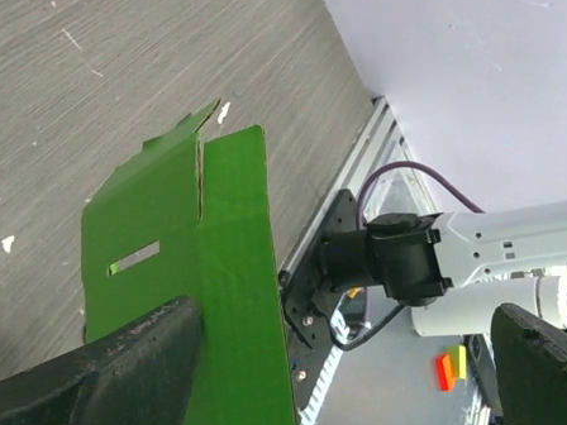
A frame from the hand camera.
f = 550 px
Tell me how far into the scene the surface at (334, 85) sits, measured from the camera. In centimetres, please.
Around 70.0 centimetres.
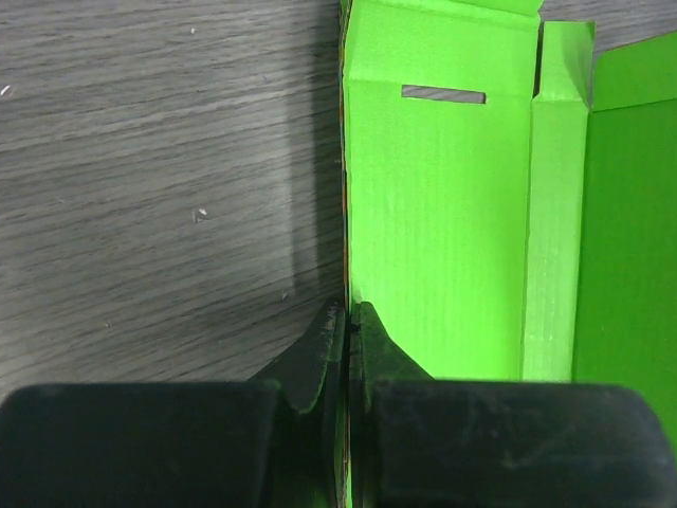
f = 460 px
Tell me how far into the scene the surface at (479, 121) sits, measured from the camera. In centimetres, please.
Around 16.4 centimetres.
